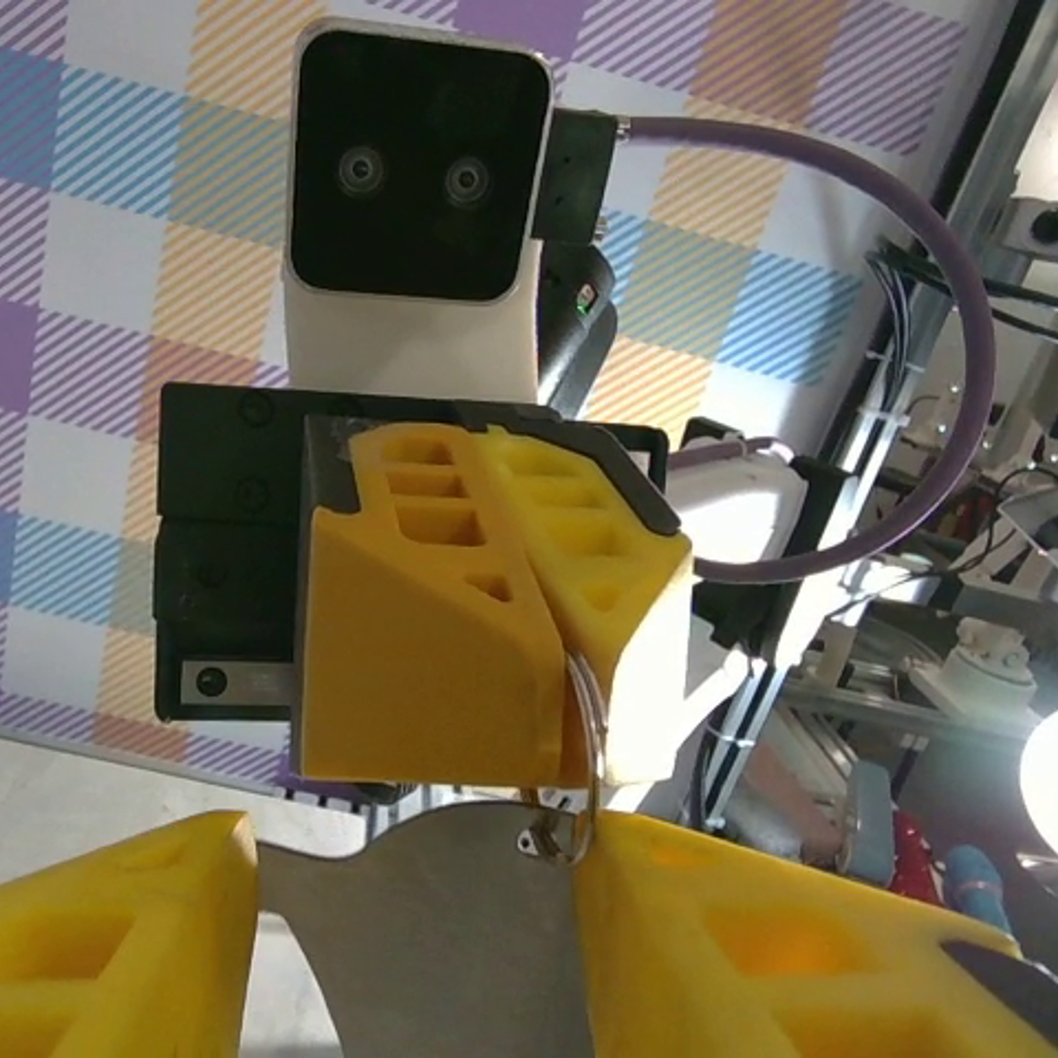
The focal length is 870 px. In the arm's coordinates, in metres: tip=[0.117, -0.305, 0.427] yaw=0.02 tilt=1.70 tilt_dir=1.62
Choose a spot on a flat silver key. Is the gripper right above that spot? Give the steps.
Flat silver key: pixel (419, 962)
Spot straight below the gripper: (413, 859)
Offset right in the picture ≈ 0.004 m
Offset up in the picture ≈ 0.001 m
Picture right, in the arm's axes = (cos(yaw), sin(yaw)) = (cos(0.02), sin(0.02)) = (1.000, 0.020)
Picture up, in the arm's axes = (-sin(yaw), cos(yaw)) = (-0.020, 1.000)
Move = offset right × picture right + offset up × picture up = 0.004 × (1.000, 0.020) + 0.001 × (-0.020, 1.000) = (0.004, 0.001) m
Target = tip + move = (0.117, -0.305) + (0.004, 0.001) = (0.121, -0.304) m
Length of the move = √(0.004² + 0.001²) = 0.004 m
Lined up (within 0.02 m)? 0.004 < 0.02, so yes
